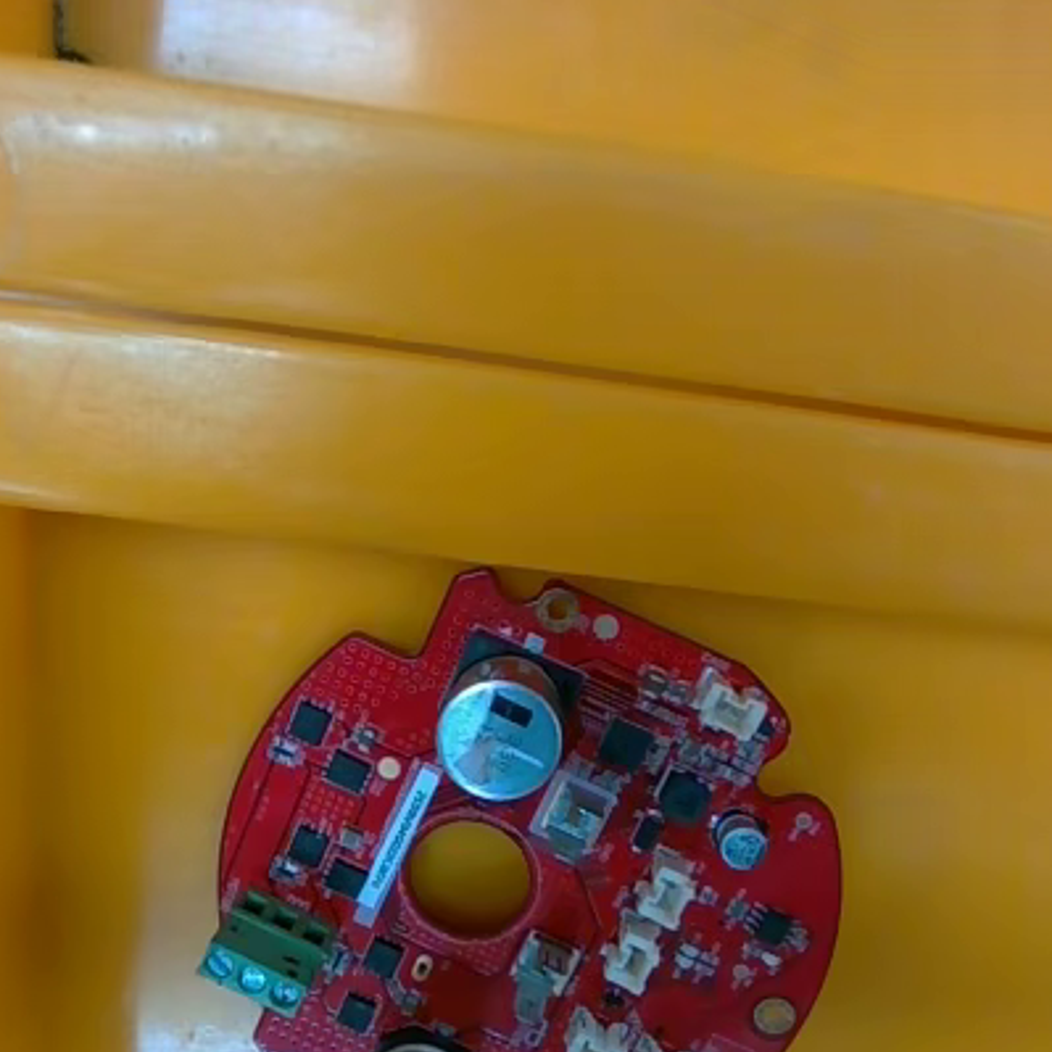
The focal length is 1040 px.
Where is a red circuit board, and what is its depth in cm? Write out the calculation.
Pixel: (710, 987)
Edges: (253, 746), (816, 998)
Apparent size = sqrt((816 - 253)^2 + (998 - 746)^2) = 617 px
True size ≈ 9.1 cm
Depth = focal length * true size / apparent size = 1040 * 9.1 / 617 = 15.3 cm
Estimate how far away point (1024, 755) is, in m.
0.161
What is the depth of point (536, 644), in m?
0.145
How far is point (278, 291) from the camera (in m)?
0.074
